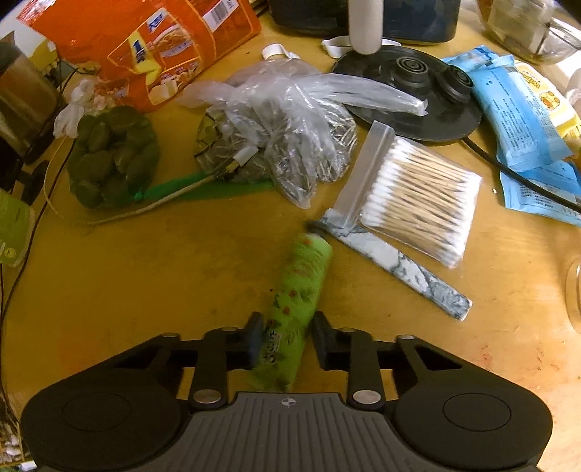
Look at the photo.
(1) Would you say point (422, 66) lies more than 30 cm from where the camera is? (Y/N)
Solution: N
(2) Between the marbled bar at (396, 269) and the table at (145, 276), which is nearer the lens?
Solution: Closer: the marbled bar
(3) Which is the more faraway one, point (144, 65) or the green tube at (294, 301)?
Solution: Probably point (144, 65).
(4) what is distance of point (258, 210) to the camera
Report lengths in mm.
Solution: Roughly 197 mm.
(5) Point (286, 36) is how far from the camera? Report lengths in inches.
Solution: Approximately 10.7 in.
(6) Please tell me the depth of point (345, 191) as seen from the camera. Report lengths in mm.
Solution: Depth: 177 mm.
